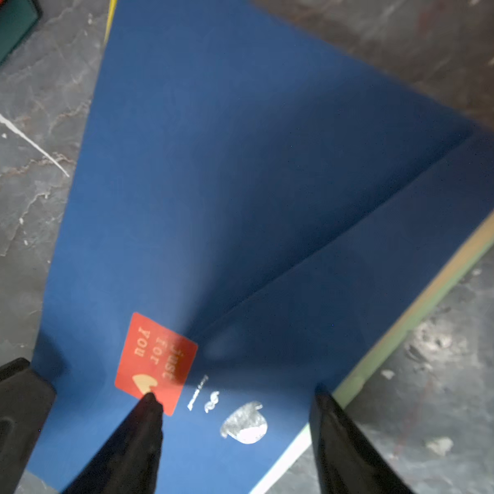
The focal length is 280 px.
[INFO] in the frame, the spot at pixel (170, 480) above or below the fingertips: below
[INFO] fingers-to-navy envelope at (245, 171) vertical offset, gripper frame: up by 70mm
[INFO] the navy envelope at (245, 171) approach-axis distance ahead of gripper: 22mm
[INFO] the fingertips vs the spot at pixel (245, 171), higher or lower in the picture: lower
